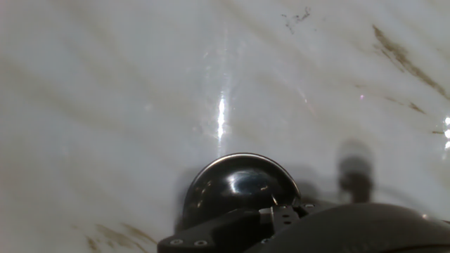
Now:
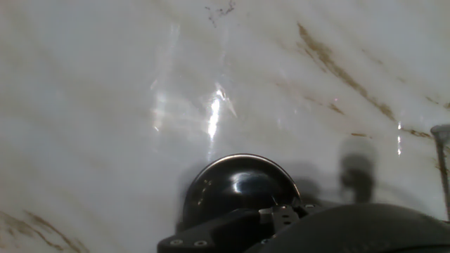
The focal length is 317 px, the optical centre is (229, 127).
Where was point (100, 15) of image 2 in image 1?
[181, 29]
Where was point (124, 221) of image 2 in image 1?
hidden
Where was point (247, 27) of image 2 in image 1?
[324, 32]
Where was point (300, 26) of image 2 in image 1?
[375, 28]
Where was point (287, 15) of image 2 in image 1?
[361, 18]
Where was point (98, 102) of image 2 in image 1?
[186, 114]
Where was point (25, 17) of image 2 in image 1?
[109, 34]
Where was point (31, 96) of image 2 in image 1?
[121, 111]
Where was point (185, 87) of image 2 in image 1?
[268, 94]
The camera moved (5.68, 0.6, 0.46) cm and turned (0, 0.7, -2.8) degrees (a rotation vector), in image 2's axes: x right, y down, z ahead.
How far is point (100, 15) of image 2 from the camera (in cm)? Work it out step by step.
Same point in image 1: (181, 29)
Lens distortion: small
Corrected for the turn = (181, 29) rotated by (0, -0.7, 2.8) degrees = (182, 26)
Disparity in x = 182 - 100 = 82 px
Pixels from centre = 182 - 229 = -47 px
Depth = (focal length × move right - pixels from centre × move ahead) / disparity = (317 × 5.68 - (-47) × 0.46) / 82 = (1800.56 - (-21.62)) / 82 = 1822.18 / 82 = 22.2 cm
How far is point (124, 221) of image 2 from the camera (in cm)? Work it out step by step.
Same point in image 1: hidden, so can't triangulate
Depth by eye ≈ 21.4 cm
